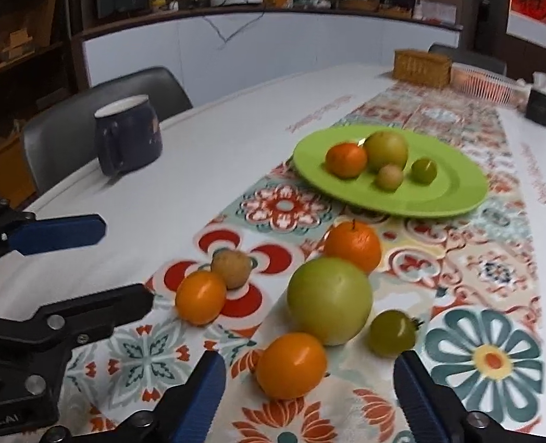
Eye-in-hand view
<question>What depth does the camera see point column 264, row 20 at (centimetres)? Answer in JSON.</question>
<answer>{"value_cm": 138.6}</answer>
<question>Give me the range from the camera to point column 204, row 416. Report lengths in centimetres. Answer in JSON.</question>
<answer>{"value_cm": 8.7}</answer>
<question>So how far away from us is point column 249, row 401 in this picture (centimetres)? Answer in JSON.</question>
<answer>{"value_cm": 15.3}</answer>
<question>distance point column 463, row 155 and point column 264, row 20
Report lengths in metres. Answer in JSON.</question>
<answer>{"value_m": 1.422}</answer>
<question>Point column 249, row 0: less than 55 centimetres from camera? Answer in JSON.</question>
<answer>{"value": false}</answer>
